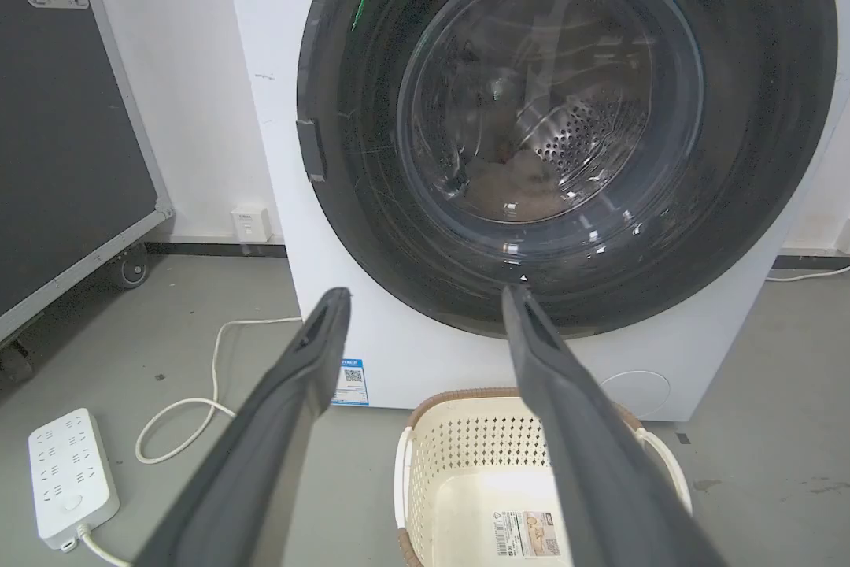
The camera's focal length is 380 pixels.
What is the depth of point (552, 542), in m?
0.49
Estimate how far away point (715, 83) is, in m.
0.34
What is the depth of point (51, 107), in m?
0.74
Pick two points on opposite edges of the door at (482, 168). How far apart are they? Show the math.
Actual size ≈ 48.1 cm
Edge pixels: (305, 168), (807, 168)
Size in pixels = 807 - 305 = 502 px
